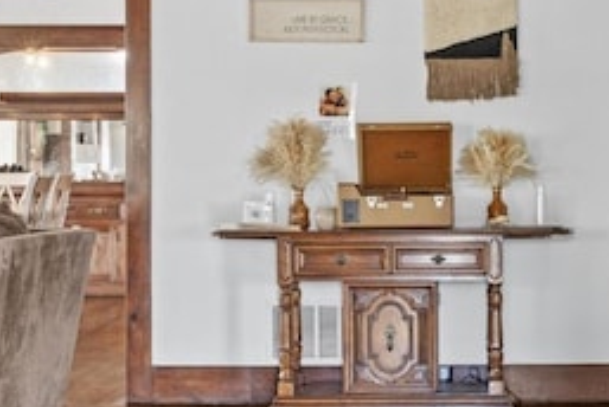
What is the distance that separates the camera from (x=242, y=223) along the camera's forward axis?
4.69m

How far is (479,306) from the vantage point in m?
4.64

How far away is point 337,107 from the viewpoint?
4.70 m

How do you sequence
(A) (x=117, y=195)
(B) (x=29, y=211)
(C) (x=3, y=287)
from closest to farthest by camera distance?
1. (C) (x=3, y=287)
2. (B) (x=29, y=211)
3. (A) (x=117, y=195)

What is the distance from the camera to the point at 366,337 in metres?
4.32

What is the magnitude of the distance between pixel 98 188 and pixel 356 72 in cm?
500

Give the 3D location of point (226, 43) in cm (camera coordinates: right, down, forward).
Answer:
(-37, -78, 478)

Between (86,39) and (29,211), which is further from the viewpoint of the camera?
(86,39)

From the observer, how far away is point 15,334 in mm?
3185

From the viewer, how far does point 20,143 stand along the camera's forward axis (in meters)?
9.82

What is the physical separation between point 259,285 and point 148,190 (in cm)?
71

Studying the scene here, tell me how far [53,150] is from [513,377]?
640 cm

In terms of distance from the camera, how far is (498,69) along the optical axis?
457 cm

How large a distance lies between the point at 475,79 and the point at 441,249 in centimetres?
90

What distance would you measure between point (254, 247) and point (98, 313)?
3753mm

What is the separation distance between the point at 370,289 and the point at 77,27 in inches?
233

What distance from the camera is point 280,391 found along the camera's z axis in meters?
4.37

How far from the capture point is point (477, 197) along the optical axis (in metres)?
4.61

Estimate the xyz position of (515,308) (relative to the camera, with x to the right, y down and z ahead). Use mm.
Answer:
(1023, 511, 4612)

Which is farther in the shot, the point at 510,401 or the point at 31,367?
the point at 510,401

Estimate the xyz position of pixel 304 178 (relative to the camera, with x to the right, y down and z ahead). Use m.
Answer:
(0.01, -0.12, 4.52)

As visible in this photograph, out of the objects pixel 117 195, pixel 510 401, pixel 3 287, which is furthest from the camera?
pixel 117 195

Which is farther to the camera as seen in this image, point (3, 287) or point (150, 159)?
point (150, 159)
